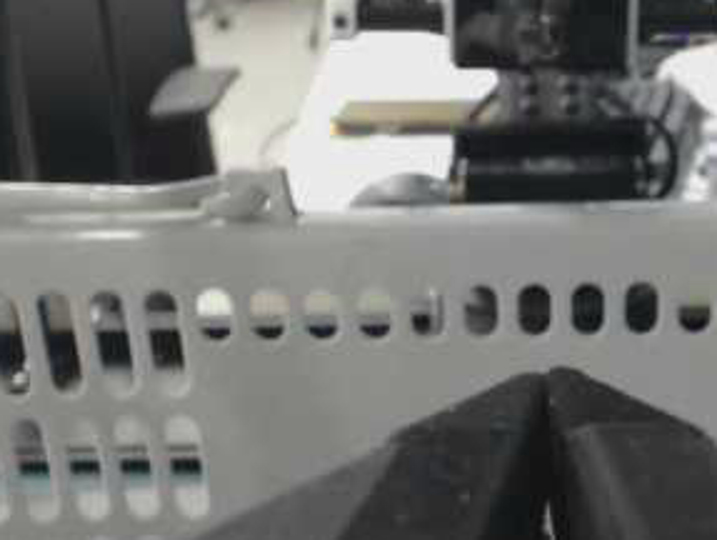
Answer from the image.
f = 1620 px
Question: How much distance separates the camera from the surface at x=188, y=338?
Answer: 17.6 inches

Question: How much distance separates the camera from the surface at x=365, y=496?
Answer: 4.4 inches

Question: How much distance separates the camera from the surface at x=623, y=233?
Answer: 16.7 inches

